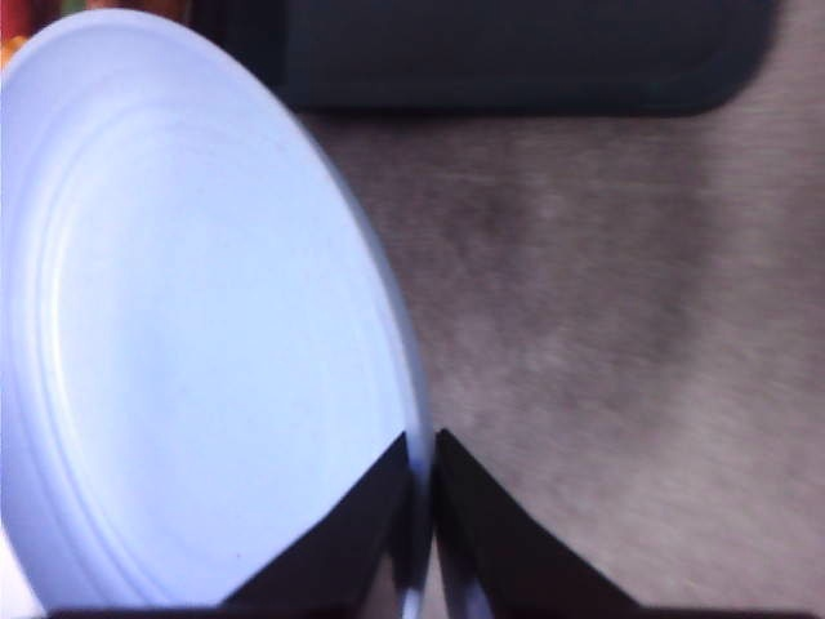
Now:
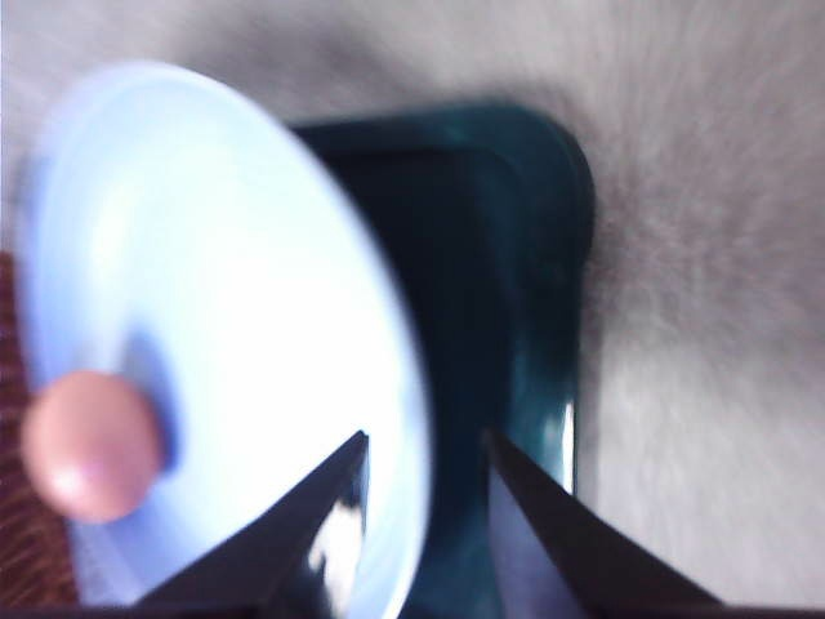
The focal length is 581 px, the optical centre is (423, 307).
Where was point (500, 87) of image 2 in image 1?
out of view
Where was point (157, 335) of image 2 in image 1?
out of view
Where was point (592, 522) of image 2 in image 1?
on the gripper
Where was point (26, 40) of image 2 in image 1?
out of view
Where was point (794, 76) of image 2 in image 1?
out of view
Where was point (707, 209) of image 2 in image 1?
out of view
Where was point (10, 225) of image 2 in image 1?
out of view
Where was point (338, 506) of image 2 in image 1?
on the gripper
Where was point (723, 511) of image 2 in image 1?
out of view
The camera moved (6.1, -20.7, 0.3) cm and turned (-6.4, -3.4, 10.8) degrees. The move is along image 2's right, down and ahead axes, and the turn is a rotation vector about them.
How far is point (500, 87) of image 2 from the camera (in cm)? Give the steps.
Same point in image 1: out of view, so can't triangulate
Depth by eye ≈ 13.9 cm
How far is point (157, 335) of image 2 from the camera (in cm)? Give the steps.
Same point in image 1: out of view, so can't triangulate
Depth by eye ≈ 22.3 cm
